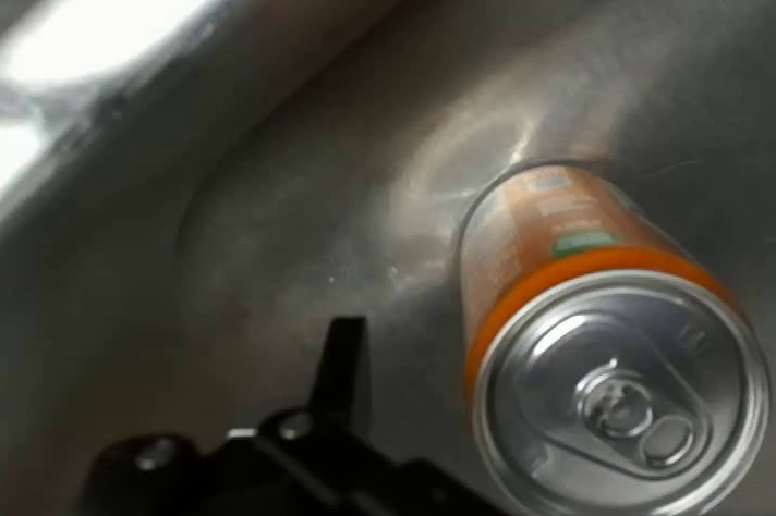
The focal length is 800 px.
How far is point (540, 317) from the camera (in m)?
0.14
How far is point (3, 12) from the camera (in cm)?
10.4
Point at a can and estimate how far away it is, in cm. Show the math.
Location: (617, 377)
Endpoints: (466, 347), (753, 333)
Apparent span = √((753 − 466)² + (347 − 333)²) = 287 px
Real span ≈ 5.3 cm
Depth = focal length × real span ÷ apparent span = 800 × 5.3 ÷ 287 = 14.8 cm
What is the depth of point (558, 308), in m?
0.14
